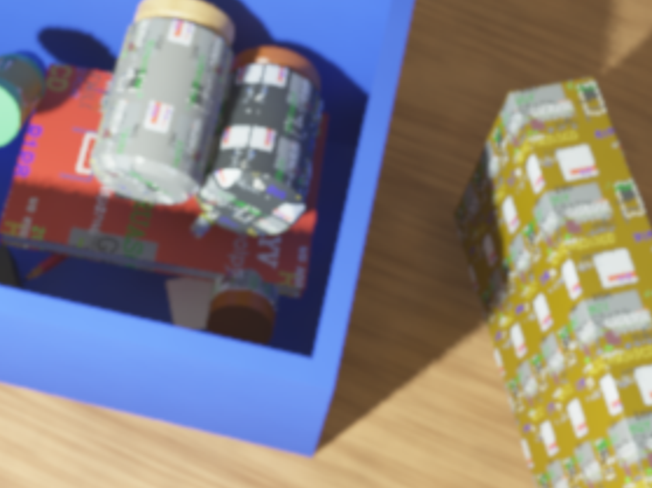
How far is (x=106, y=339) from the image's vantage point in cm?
57.1

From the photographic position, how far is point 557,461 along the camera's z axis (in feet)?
2.335

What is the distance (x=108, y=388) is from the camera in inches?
27.52

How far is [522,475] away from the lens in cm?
77.4

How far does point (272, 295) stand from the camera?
0.707 m

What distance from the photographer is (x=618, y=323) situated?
60.3 centimetres

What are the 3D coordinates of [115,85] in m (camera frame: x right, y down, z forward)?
(-0.130, -0.098, 0.645)

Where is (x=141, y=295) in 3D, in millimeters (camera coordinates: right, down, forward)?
(-140, 39, 798)

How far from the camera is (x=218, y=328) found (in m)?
0.701

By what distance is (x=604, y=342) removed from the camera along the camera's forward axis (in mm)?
599

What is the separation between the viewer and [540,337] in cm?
69.1

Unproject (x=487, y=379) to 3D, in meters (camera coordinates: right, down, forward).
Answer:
(0.118, 0.099, 0.797)
